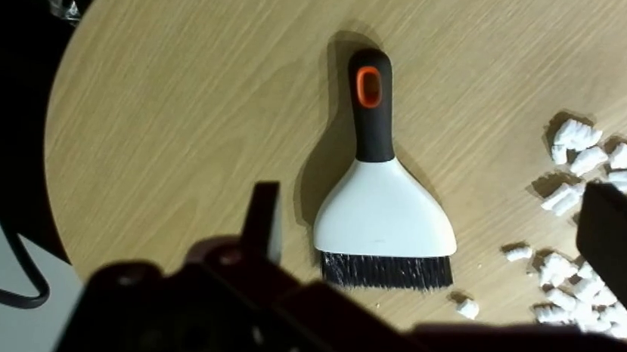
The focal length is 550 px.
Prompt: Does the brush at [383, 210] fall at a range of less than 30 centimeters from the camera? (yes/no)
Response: No

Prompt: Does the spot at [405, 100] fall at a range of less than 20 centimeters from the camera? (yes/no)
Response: No

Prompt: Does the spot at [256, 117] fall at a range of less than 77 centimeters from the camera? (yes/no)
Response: Yes

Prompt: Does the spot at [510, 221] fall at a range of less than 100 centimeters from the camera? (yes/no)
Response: Yes

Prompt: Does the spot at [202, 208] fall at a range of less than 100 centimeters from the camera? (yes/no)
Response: Yes

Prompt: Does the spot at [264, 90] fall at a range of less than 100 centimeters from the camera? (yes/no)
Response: Yes

